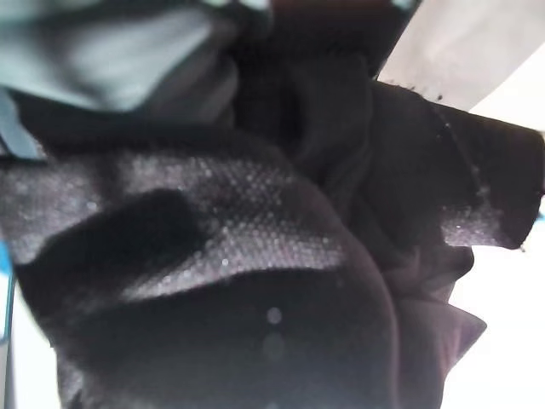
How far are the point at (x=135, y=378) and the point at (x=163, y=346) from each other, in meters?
0.007 meters.
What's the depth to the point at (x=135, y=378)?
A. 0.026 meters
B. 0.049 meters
B
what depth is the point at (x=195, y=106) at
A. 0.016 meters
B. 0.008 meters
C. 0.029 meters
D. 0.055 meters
D
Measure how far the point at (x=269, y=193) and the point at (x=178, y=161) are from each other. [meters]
0.019 meters.
